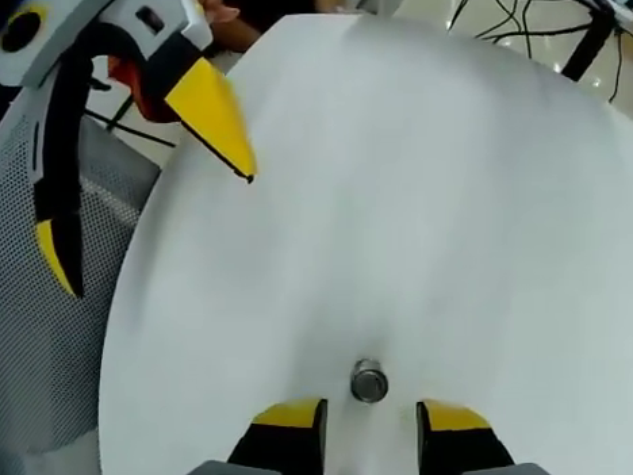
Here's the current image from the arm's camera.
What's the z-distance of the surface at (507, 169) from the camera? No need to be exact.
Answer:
183 mm from the camera.
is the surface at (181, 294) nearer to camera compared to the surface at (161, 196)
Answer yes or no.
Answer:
Yes.
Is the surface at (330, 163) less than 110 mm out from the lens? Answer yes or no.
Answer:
No.
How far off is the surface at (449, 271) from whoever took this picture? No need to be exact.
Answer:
The surface at (449, 271) sits about 163 mm away.
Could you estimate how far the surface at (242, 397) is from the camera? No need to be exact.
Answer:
154 mm.
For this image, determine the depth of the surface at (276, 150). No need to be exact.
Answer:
216 mm.
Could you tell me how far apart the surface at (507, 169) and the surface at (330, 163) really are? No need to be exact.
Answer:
137 mm or so.
